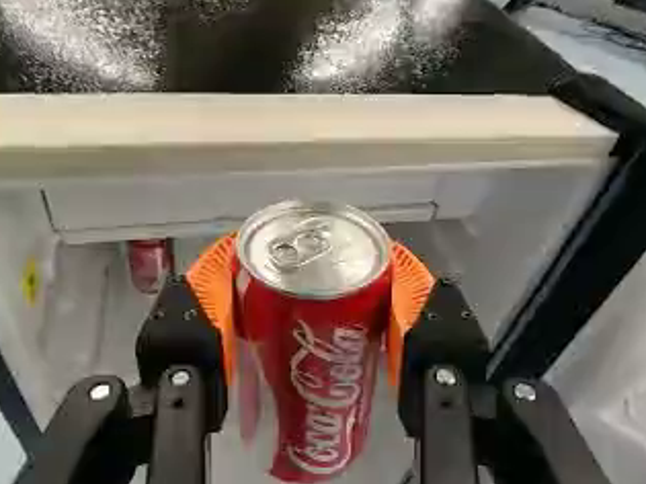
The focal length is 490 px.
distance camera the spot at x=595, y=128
0.329 m.
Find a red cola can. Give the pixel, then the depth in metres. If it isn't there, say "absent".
x=312, y=370, 0.167 m
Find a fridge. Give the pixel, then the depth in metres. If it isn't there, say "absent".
x=224, y=134, 0.262 m
